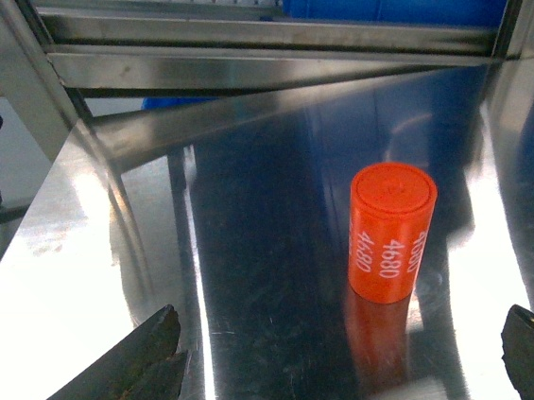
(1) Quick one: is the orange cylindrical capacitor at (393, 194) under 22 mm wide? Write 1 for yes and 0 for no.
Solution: 0
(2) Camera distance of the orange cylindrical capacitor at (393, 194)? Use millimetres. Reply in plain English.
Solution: The estimated depth of the orange cylindrical capacitor at (393, 194) from the camera is 218 mm.
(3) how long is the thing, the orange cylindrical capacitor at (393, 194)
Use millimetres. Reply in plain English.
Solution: The actual length of the orange cylindrical capacitor at (393, 194) is close to 95 mm.
